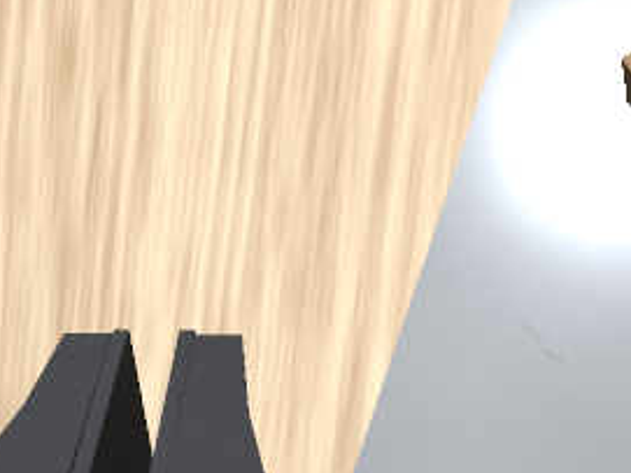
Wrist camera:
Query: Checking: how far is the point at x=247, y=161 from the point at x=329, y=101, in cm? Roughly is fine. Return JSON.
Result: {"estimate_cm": 3}
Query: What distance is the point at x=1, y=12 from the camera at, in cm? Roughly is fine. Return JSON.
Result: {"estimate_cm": 34}
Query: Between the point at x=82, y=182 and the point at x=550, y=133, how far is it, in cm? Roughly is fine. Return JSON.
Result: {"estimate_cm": 16}
